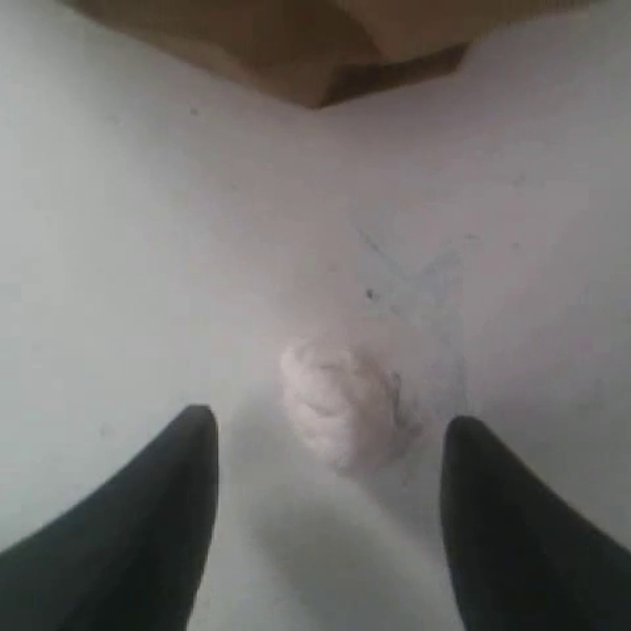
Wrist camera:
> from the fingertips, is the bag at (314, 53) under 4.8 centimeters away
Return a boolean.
False
